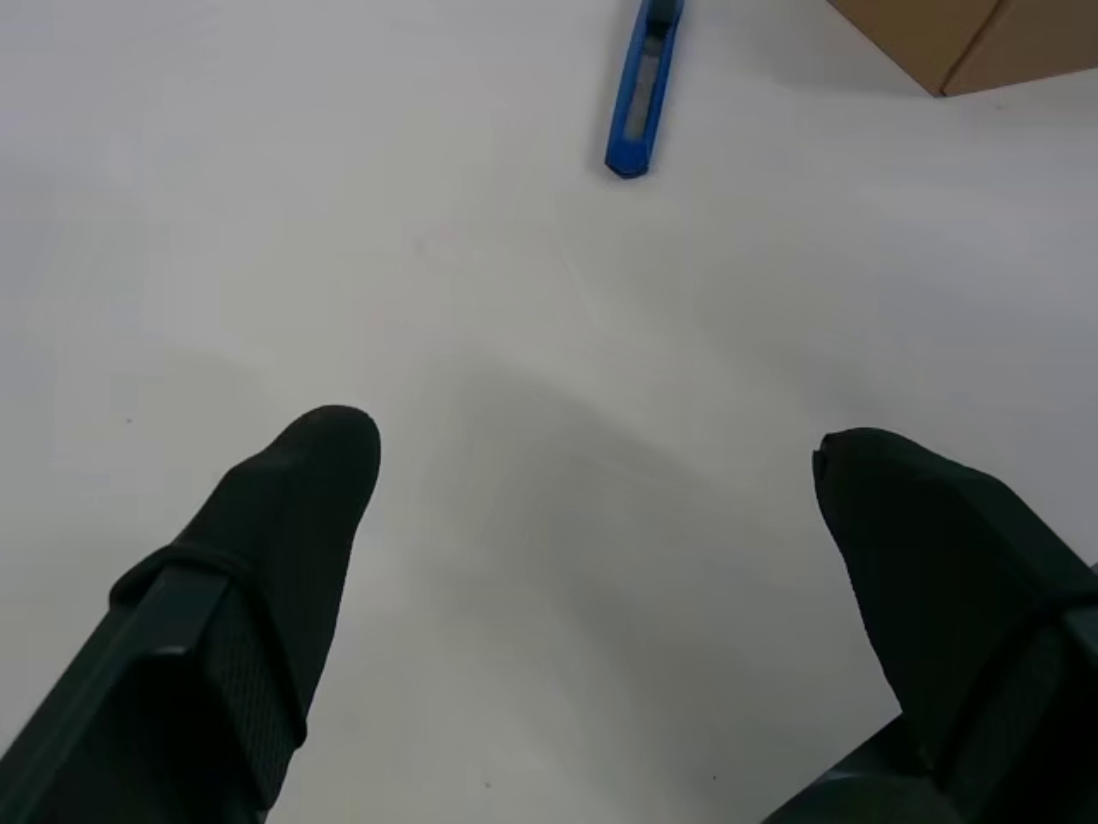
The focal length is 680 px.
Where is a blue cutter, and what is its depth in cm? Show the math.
Pixel: (635, 124)
Endpoints: (621, 82), (665, 91)
Apparent size = sqrt((665 - 621)^2 + (91 - 82)^2) = 45 px
True size: about 1.4 cm
Depth = focal length * true size / apparent size = 680 * 1.4 / 45 = 21.2 cm
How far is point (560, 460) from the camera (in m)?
0.14
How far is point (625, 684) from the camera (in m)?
0.12
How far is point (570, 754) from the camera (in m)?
0.12
